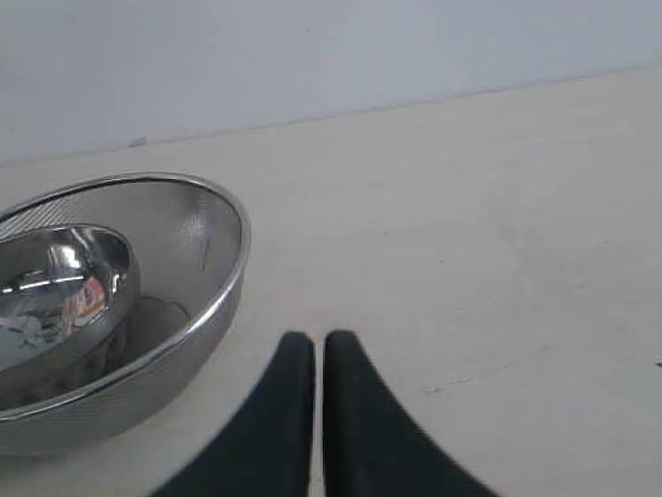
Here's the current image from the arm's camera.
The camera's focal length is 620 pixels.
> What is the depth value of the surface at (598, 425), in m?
0.313
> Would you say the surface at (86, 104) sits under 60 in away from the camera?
yes
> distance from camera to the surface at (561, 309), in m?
0.381
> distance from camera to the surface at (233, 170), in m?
0.602
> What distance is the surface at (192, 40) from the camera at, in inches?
24.4
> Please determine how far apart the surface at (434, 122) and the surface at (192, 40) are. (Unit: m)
0.263
